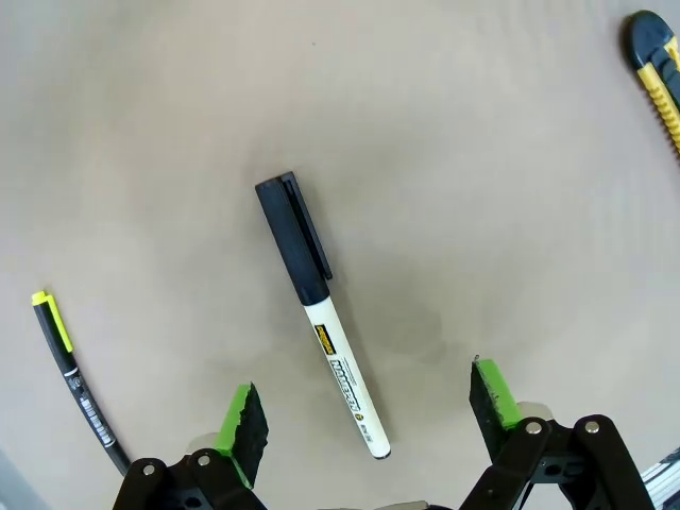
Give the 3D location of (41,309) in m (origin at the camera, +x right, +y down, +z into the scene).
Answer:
(-0.160, 0.027, 0.163)

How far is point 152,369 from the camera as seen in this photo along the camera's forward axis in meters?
0.176

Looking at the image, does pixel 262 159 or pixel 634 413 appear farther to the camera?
pixel 634 413

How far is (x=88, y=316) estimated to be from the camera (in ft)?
0.561

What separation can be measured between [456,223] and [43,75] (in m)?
0.214

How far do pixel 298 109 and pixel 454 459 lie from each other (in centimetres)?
18.5

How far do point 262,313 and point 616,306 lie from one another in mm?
168

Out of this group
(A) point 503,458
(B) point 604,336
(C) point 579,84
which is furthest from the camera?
(B) point 604,336

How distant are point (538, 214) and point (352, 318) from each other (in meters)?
0.090

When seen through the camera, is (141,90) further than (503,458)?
Yes

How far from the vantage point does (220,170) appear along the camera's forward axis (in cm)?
14.8

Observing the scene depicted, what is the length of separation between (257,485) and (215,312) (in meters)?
0.111

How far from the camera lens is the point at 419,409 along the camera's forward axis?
0.562 feet

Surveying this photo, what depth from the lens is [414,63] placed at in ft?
0.433

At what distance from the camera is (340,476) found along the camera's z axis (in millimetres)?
186

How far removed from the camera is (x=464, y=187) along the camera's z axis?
143 millimetres

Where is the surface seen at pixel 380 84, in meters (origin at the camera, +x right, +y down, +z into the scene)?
(0.016, -0.066, 0.135)

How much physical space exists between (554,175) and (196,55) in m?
0.155

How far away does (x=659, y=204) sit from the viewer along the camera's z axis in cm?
13.7

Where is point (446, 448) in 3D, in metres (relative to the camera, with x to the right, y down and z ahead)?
(0.056, 0.098, 0.177)

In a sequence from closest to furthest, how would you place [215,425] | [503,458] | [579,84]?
[503,458], [579,84], [215,425]

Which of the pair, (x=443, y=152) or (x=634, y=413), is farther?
(x=634, y=413)

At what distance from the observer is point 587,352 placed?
15.9 cm
